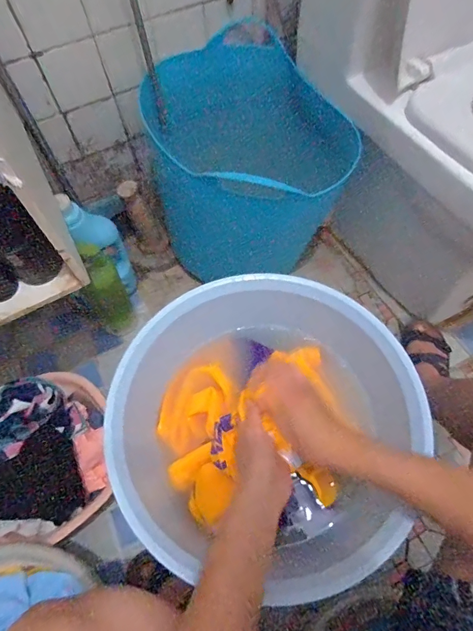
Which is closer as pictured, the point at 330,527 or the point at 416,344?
the point at 330,527

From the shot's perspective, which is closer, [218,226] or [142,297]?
[142,297]

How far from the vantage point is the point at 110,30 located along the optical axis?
0.72 m

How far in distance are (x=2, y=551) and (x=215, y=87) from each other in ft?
3.28

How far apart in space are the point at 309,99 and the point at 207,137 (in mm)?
252

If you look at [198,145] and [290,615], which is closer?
[290,615]

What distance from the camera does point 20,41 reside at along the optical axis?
0.66 m

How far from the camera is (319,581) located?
39.9 cm

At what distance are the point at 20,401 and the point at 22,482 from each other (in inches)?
5.07

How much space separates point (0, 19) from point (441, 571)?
1.00m

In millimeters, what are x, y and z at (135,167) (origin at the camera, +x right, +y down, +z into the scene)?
(-248, -364, 928)

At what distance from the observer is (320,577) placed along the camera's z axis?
0.40 metres

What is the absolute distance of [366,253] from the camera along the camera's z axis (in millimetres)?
949

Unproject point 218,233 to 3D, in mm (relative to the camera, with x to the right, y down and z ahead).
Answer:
(-47, -218, 1004)

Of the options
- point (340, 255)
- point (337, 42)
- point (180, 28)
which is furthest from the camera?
point (340, 255)

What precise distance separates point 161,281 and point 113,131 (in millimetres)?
361

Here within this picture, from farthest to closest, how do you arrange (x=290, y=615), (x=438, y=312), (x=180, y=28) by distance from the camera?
1. (x=438, y=312)
2. (x=180, y=28)
3. (x=290, y=615)

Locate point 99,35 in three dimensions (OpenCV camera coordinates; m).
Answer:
(-0.260, -0.530, 0.715)

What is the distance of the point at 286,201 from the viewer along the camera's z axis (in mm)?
972

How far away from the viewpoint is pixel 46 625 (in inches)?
11.75

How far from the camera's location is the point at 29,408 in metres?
0.62

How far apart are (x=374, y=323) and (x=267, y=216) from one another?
554 millimetres

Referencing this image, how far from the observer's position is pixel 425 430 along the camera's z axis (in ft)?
1.52
